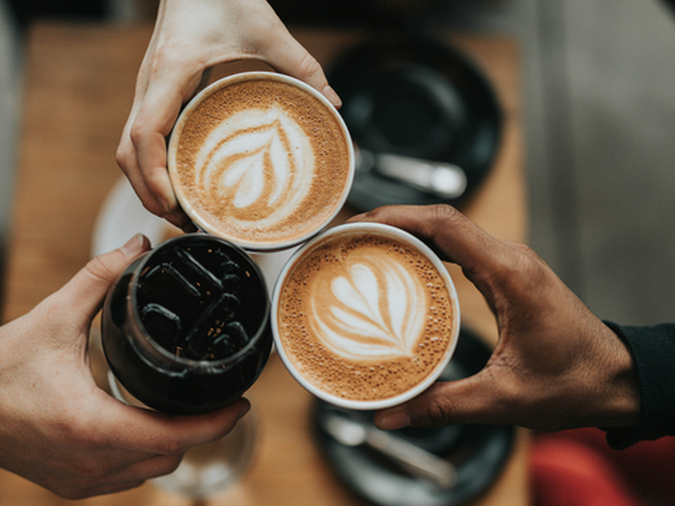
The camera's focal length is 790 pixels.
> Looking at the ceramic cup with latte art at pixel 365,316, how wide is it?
It measures about 3.9 in.
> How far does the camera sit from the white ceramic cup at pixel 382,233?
About 17.0 in from the camera.
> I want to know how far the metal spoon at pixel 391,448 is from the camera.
About 22.7 in.
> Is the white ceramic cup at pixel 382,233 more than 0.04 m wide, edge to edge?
yes
